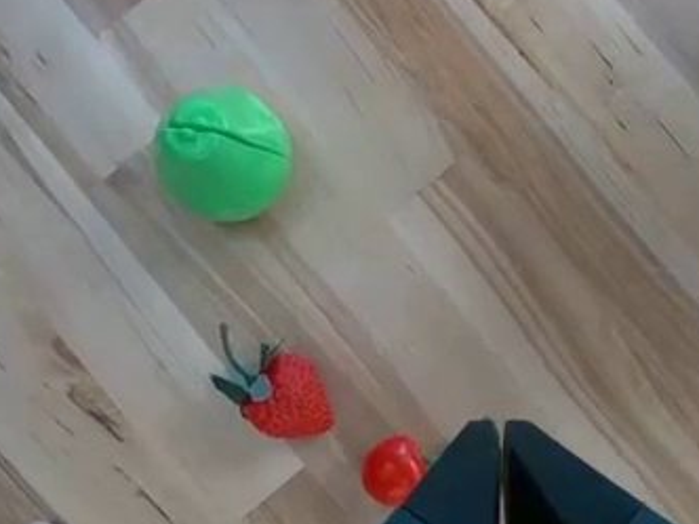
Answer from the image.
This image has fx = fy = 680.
Along where the gripper points, the separation between its tips and the green round at column 224, row 142 is 14 centimetres.
Along where the gripper points, the separation between its tips and the strawberry at column 274, row 392 is 13 centimetres.
The up/down move of the end effector in its own frame that lines it up with the green round at column 224, row 142 is 4 centimetres up.
From the hand's current position, the green round at column 224, row 142 is to the left.
Aligning the TCP with the strawberry at column 274, row 392 requires a shift to the left.
